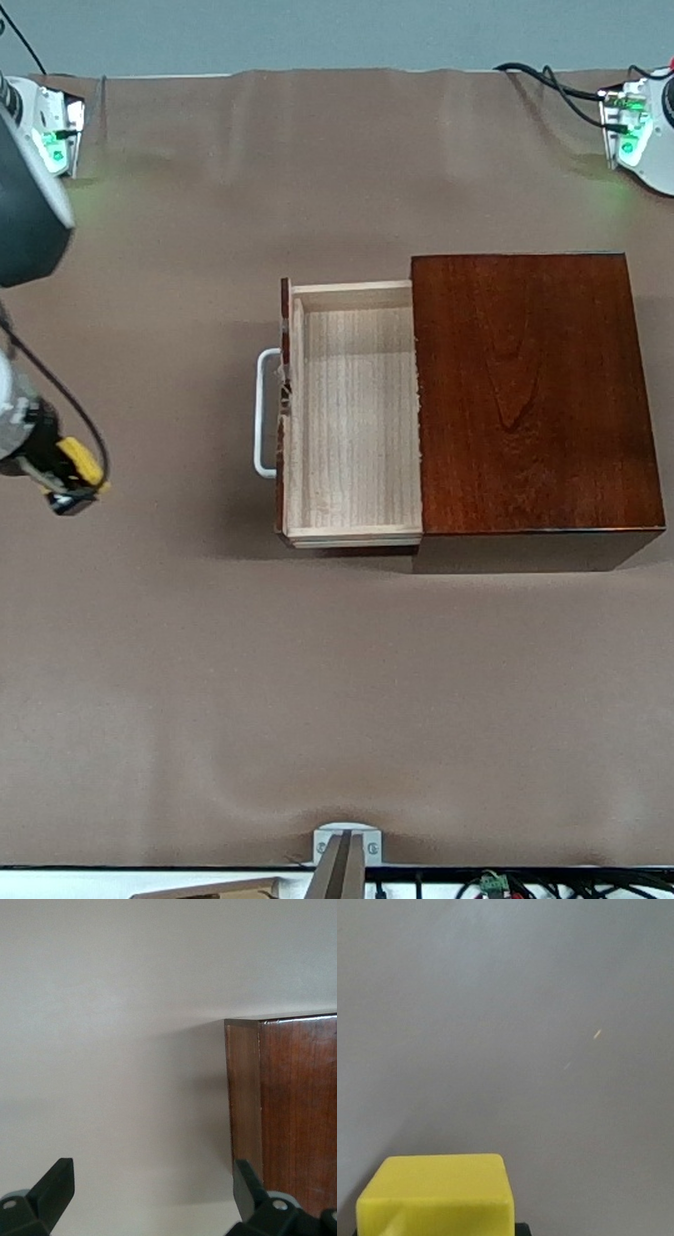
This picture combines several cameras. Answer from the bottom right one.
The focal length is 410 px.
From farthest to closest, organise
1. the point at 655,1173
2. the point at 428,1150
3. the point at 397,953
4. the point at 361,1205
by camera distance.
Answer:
1. the point at 655,1173
2. the point at 428,1150
3. the point at 397,953
4. the point at 361,1205

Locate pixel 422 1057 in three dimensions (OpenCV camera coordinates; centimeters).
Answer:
(-8.7, -1.0, 42.0)

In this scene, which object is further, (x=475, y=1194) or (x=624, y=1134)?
(x=624, y=1134)

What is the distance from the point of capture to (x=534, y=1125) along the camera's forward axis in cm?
44.4

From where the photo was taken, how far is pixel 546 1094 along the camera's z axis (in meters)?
0.441

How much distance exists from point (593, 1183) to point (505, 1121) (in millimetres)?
125

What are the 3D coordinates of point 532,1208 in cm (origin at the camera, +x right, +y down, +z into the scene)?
(3.0, 16.1, 45.7)

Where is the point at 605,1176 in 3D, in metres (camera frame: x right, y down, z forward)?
(0.113, 0.124, 0.462)

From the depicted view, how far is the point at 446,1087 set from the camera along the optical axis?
42.7 centimetres

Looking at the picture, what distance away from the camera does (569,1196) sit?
461 mm

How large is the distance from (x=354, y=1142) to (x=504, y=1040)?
7.66 inches

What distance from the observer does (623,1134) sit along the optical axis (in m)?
0.458

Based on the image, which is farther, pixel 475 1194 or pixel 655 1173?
pixel 655 1173

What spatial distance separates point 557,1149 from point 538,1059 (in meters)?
0.103

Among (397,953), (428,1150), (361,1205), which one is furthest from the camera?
(428,1150)

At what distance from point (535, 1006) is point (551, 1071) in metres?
0.070

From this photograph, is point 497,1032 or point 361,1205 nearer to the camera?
point 361,1205

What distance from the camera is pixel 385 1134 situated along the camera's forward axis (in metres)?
0.425

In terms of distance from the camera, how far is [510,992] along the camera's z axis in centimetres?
42.2

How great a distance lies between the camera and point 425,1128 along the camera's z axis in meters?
0.430

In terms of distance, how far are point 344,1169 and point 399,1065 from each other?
0.132 meters

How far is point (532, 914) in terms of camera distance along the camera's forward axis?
0.414 m
